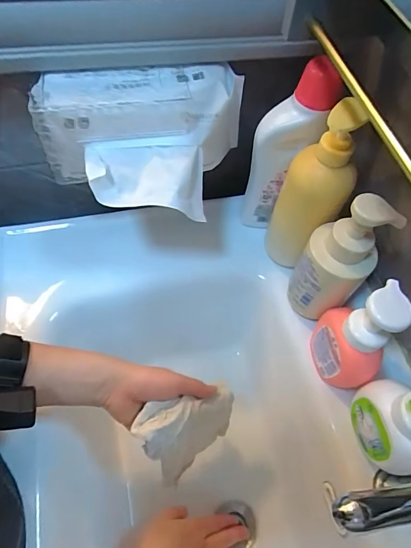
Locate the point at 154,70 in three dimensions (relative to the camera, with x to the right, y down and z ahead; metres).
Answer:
(-0.059, -0.235, 0.433)

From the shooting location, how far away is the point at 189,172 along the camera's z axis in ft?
1.445

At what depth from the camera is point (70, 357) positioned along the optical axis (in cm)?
39.0

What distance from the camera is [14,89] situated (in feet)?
1.487

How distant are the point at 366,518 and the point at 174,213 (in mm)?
453

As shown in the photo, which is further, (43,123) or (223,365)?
(223,365)

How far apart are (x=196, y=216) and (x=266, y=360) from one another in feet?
0.886

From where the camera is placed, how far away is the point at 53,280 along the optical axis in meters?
0.537

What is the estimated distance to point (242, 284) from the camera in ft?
1.835

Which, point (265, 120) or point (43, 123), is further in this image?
point (265, 120)

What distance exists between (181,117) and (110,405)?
33.4 cm

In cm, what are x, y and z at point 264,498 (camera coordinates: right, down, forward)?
(8.5, 32.3, 54.1)

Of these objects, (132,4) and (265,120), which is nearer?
(132,4)

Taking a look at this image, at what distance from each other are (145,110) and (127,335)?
0.320 m

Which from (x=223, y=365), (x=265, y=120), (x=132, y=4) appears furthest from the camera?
(x=223, y=365)

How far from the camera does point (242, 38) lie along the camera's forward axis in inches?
16.60

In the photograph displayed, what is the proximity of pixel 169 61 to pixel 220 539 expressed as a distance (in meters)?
0.584

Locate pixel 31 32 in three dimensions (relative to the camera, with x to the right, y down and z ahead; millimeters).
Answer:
(-177, -244, 380)

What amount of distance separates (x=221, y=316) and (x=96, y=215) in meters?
0.252

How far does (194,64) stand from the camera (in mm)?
437

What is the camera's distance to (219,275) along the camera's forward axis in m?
0.559

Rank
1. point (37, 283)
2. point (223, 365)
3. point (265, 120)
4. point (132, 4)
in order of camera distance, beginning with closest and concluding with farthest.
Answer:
point (132, 4)
point (265, 120)
point (37, 283)
point (223, 365)

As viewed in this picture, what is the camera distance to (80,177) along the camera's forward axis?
0.477 meters
